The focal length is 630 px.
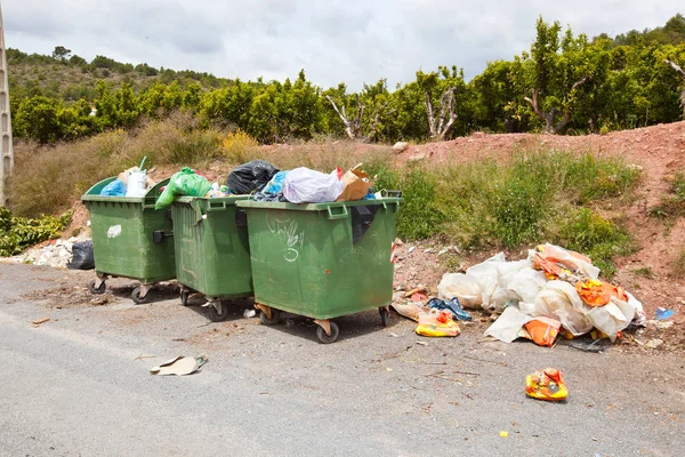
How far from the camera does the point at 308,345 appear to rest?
5586 millimetres

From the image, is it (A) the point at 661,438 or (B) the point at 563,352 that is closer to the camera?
(A) the point at 661,438

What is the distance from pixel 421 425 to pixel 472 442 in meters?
0.35

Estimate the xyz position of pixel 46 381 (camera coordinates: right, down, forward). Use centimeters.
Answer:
(-222, 114, 475)

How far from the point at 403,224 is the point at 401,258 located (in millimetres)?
690

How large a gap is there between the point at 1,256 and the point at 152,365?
29.0 feet

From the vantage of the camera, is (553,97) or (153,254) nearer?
(153,254)

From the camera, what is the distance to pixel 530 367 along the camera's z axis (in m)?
4.88

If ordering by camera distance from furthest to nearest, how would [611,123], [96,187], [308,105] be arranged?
[308,105] > [611,123] > [96,187]

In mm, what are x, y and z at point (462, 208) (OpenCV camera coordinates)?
(1588, -263, 8367)

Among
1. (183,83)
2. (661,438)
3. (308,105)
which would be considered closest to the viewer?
(661,438)

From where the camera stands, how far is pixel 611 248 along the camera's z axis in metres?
6.91

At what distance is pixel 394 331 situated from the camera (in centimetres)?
596

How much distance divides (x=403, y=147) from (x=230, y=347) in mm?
7842

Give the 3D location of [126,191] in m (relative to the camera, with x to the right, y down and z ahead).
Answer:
(-2.72, -0.47, 7.97)

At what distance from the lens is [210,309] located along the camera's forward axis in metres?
6.54

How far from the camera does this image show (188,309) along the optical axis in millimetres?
7156

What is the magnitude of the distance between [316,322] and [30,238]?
963 cm

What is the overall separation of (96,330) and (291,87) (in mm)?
15624

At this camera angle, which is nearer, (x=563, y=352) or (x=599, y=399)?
(x=599, y=399)

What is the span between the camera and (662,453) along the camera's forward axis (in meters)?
3.48

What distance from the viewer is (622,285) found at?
6.47 m

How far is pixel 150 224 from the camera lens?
7.48 m
